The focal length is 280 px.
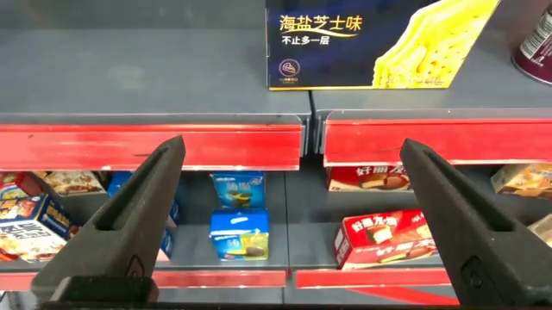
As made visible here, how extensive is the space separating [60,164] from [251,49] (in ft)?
0.673

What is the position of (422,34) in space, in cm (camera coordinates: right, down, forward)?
(11.2, -9.2, 21.2)

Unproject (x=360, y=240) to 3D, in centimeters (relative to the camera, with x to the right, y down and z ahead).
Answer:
(14.8, 14.8, 48.1)

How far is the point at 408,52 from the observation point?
22.4 cm

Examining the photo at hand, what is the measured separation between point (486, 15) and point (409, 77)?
0.064 m

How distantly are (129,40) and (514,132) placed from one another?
0.380 m

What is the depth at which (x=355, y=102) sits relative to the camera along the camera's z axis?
9.45 inches

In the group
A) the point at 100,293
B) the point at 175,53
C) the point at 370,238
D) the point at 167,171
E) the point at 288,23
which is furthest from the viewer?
the point at 370,238

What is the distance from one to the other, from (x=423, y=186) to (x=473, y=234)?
0.030 m

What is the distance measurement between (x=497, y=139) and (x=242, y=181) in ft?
1.274

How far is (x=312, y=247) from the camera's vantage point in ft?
1.881

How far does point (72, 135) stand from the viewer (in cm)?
22.8

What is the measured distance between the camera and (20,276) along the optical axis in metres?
0.537

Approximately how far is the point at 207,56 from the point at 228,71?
0.034 metres

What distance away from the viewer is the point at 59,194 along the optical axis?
0.622 meters

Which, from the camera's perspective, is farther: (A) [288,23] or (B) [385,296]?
(B) [385,296]

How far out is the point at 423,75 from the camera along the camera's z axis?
0.786 feet

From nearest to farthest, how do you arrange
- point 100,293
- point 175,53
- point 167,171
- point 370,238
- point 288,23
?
1. point 100,293
2. point 167,171
3. point 288,23
4. point 175,53
5. point 370,238

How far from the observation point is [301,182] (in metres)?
0.662

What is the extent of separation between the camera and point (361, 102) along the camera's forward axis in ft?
0.787

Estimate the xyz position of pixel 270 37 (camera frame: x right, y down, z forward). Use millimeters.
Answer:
(-3, -89, 213)

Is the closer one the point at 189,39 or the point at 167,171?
the point at 167,171

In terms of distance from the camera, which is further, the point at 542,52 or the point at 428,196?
the point at 542,52
